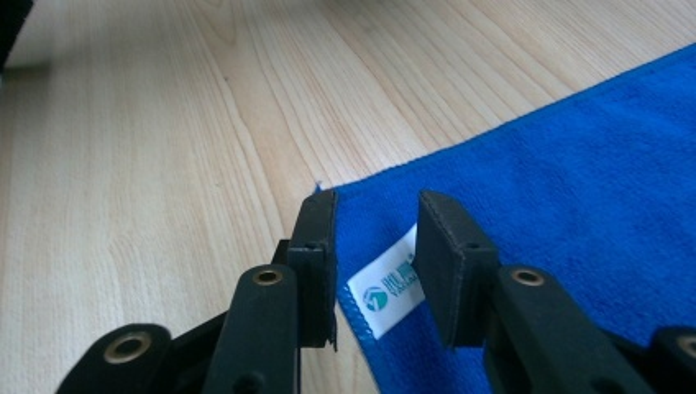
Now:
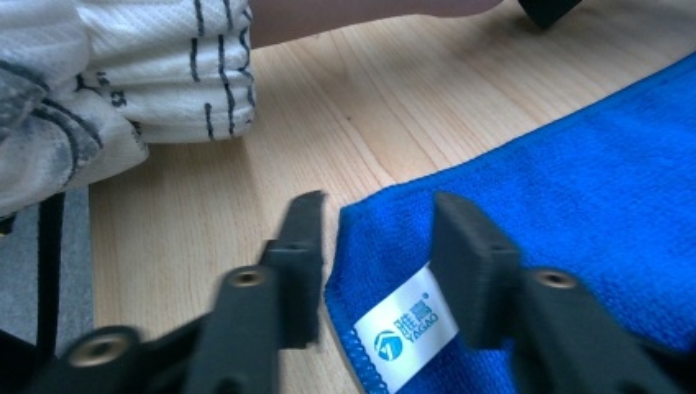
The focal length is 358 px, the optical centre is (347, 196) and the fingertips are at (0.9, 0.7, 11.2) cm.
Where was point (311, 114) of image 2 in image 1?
[195, 72]
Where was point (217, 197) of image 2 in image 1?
[102, 138]
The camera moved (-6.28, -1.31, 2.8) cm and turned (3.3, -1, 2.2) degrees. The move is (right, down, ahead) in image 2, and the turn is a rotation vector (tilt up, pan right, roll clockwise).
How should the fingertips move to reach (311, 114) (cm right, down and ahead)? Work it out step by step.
Same point in image 1: (195, 72)
Lens distortion: small
Without the rotation = (195, 72) rotated by (-3.3, 1, -2.2) degrees = (201, 101)
Disparity in x = 201 − 311 = -110 px
Pixels from centre = 201 − 347 = -146 px
Depth = (focal length × move right − pixels from centre × move ahead) / disparity = (358 × (-6.28) − (-146) × 2.8) / (-110) = (-2248.24 − (-408.8)) / (-110) = -1839.44 / (-110) = 16.7 cm
Right of the camera = (x − centre x) × depth / focal length = (311 − 347) × 16.7 / 358 = -1.7 cm
Down from the camera = (y − centre y) × depth / focal length = (114 − 196) × 16.7 / 358 = -3.8 cm
From the fingertips = (right, down, depth) − fingertips = (-1.7, -3.8, 16.7) − (0.9, 0.7, 11.2) = (-2.6, -4.5, 5.5) cm
Would closing now pinch that exact spot? no
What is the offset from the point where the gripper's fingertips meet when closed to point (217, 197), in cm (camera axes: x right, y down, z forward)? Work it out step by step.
Same point in image 1: (102, 138)
Lens distortion: small
Without the rotation = (102, 138) rotated by (-3.3, 1, -2.2) degrees = (111, 169)
Disparity in x = 111 − 217 = -106 px
Pixels from centre = 111 − 347 = -236 px
Depth = (focal length × move right − pixels from centre × move ahead) / disparity = (358 × (-6.28) − (-236) × 2.8) / (-106) = (-2248.24 − (-660.8)) / (-106) = -1587.44 / (-106) = 15.0 cm
Right of the camera = (x − centre x) × depth / focal length = (217 − 347) × 15.0 / 358 = -5.4 cm
Down from the camera = (y − centre y) × depth / focal length = (197 − 196) × 15.0 / 358 = 0.0 cm
From the fingertips = (right, down, depth) − fingertips = (-5.4, 0.0, 15.0) − (0.9, 0.7, 11.2) = (-6.3, -0.7, 3.8) cm
Would closing now pinch that exact spot? no
